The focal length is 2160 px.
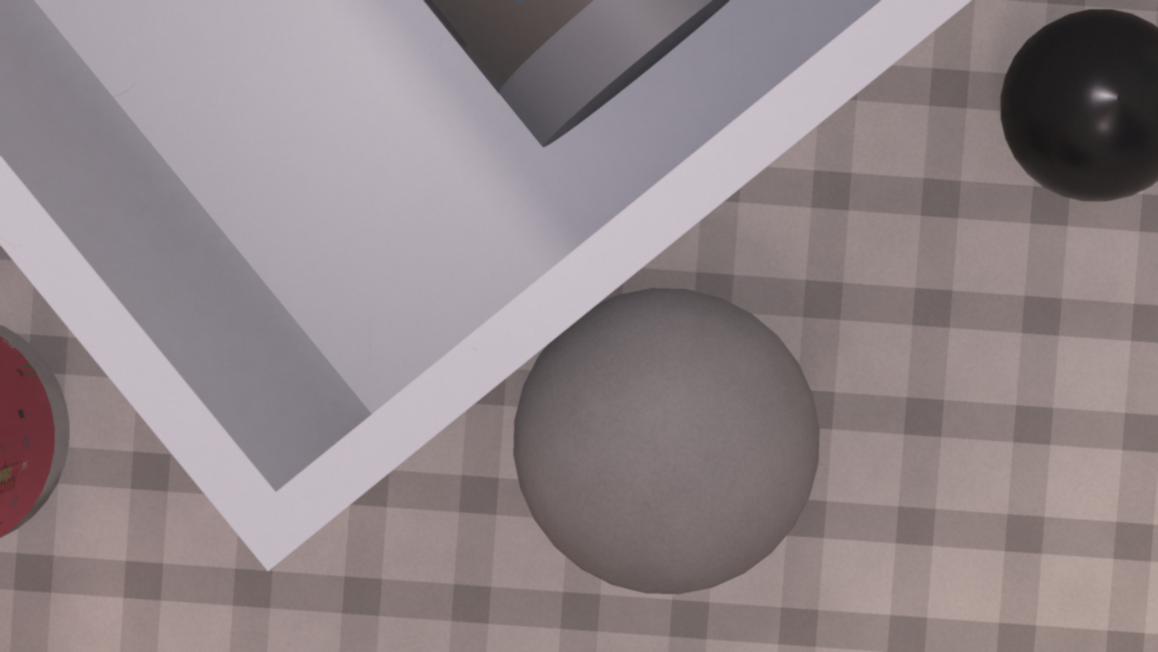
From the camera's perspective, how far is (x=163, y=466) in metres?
0.504

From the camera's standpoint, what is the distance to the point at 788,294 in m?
0.503

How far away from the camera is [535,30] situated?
1.448 ft

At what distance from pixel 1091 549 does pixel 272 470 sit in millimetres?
236

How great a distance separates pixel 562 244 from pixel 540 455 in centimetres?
6.7

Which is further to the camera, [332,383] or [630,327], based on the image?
[332,383]

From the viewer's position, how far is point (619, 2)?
17.15 inches

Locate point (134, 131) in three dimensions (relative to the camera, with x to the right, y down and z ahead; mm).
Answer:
(-101, -44, 488)

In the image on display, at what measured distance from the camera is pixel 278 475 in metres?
0.345

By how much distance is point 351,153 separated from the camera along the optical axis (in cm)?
49.9

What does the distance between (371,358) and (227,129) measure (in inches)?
2.46

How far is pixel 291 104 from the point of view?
1.635 feet

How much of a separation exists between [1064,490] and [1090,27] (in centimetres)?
11.0

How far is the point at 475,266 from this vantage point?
50.0 centimetres

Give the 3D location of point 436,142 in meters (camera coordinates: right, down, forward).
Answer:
(-0.033, -0.042, 0.499)

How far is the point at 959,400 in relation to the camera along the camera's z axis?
1.654 feet

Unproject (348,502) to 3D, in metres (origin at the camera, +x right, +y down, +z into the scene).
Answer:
(-0.036, 0.027, 0.334)

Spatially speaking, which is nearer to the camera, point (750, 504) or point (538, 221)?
point (750, 504)

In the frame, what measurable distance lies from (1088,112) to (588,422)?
127mm

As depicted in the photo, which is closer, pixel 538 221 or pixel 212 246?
pixel 212 246

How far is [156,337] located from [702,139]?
7.56 inches
